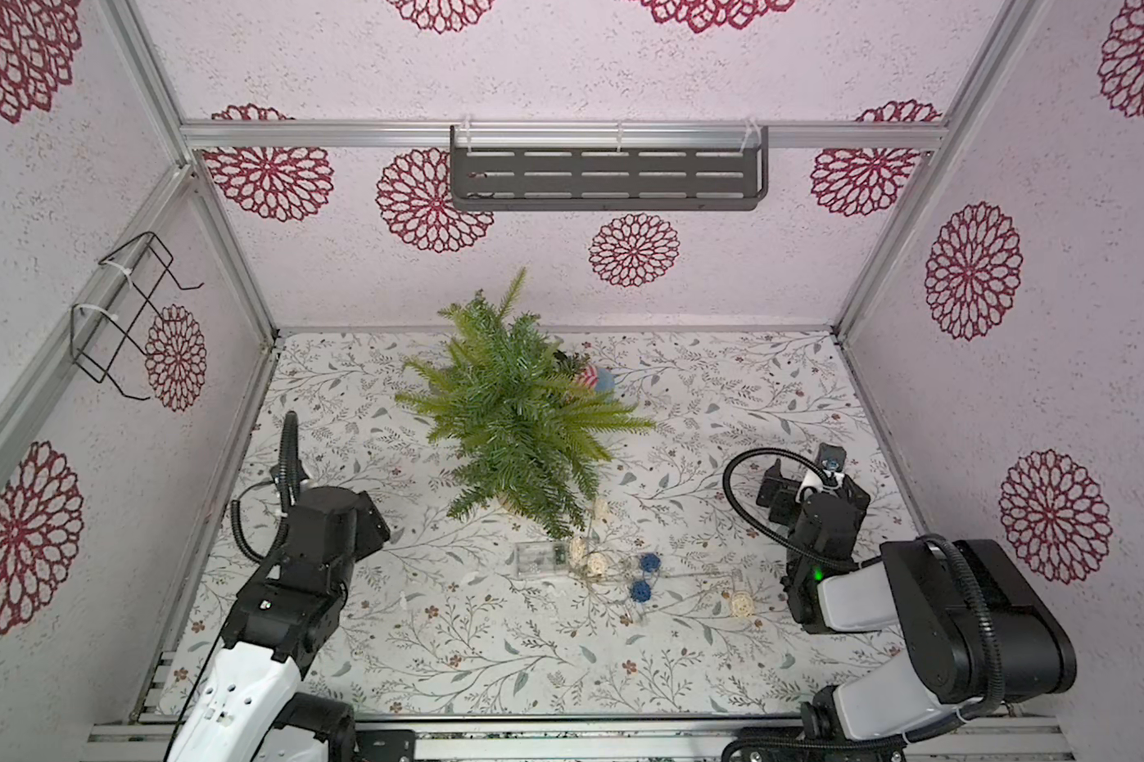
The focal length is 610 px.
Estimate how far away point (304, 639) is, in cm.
54.0
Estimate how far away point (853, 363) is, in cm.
125.9
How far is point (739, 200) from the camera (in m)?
0.96
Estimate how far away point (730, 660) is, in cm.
84.0
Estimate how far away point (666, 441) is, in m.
1.07
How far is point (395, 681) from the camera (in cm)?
82.0
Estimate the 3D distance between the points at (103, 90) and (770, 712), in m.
1.19
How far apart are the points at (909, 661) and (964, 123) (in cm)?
81.2
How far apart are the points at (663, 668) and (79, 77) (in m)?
1.07
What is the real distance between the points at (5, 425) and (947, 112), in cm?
130.9
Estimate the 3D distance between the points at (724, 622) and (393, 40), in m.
0.95
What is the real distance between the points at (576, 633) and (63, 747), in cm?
65.2
